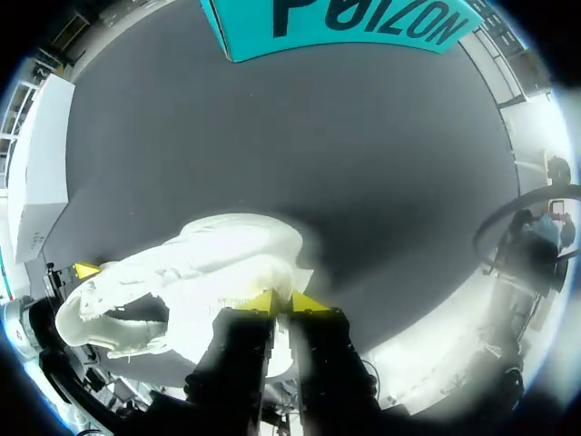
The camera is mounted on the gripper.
camera to the spot at pixel <198, 98> distance pls
A rough figure will do.
=> The camera is 0.16 m from the spot at pixel <198, 98>.
Give the depth of the spot at pixel <146, 124> relative to the camera. A rough figure will do.
=> Close to 0.16 m.
Say the depth of the spot at pixel <411, 208>. A rough figure will do.
=> The depth is 0.18 m.
Could you estimate how far the spot at pixel <180, 84> is from the camera? A rough figure will do.
=> 0.16 m from the camera.
Distance of the spot at pixel <412, 152> from camera < 0.08 m?
=> no
